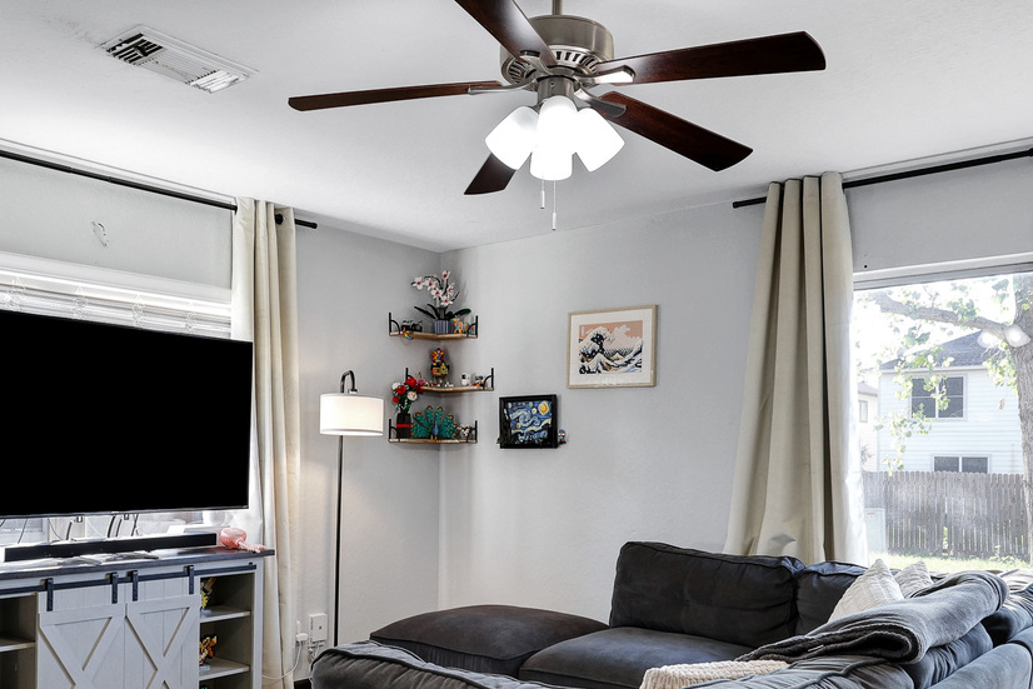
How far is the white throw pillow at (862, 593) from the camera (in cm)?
323.0
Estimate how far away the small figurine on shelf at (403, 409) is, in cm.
539.8
